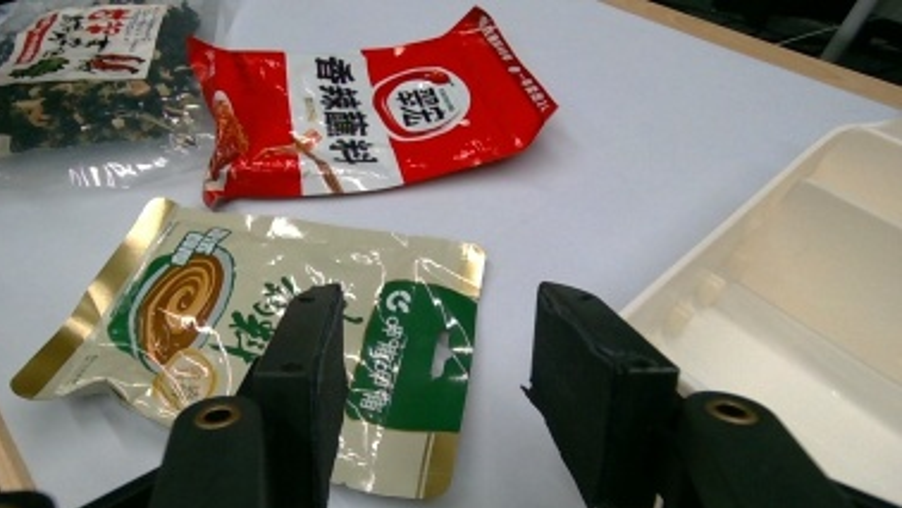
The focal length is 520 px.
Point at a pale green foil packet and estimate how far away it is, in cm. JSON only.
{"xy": [165, 332], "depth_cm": 22.9}
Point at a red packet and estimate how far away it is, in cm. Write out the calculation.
Location: (380, 118)
Opposite edges: (219, 122), (541, 86)
Size in the image = √((541 − 219)² + (122 − 86)²) = 324 px
Actual size ≈ 19.6 cm
Depth = focal length × actual size / size in the image = 520 × 19.6 / 324 = 31.5 cm
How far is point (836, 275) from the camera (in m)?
0.210
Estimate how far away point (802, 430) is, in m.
0.204
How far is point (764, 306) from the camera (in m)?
0.238
